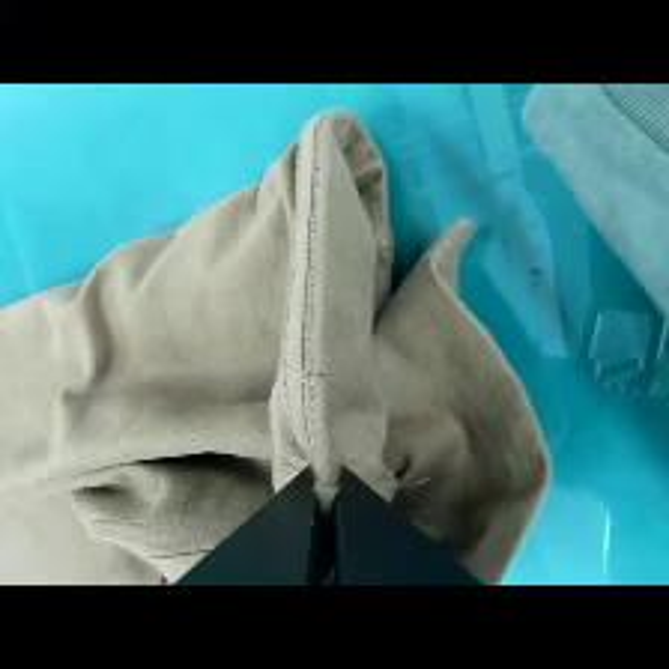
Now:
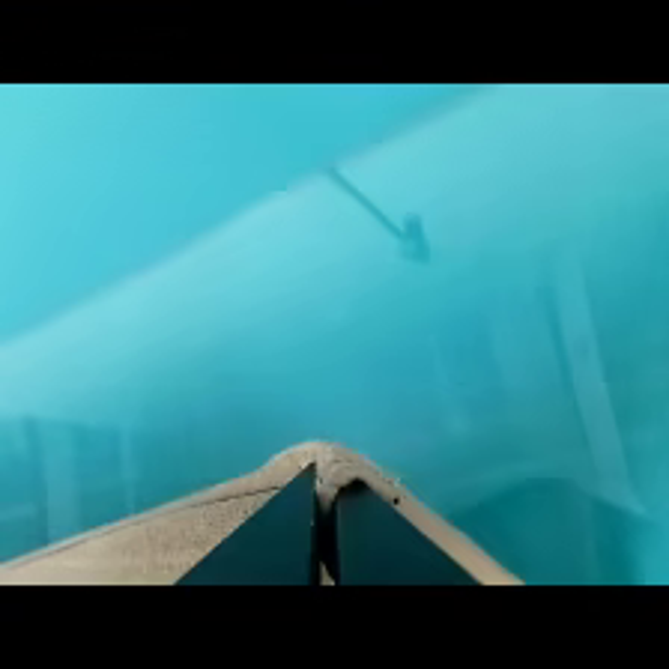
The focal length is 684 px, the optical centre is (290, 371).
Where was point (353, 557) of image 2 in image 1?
on the gripper
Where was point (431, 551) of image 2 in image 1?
on the gripper
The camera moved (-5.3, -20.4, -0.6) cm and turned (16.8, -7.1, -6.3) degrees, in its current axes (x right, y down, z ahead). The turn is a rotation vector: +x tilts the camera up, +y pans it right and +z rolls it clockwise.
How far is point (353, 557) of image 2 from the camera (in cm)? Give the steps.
Same point in image 1: it moves with the camera, so can't triangulate
Estimated depth ~ 11.7 cm
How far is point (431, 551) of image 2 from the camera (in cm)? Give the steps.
Same point in image 1: it moves with the camera, so can't triangulate
Estimated depth ~ 11.5 cm
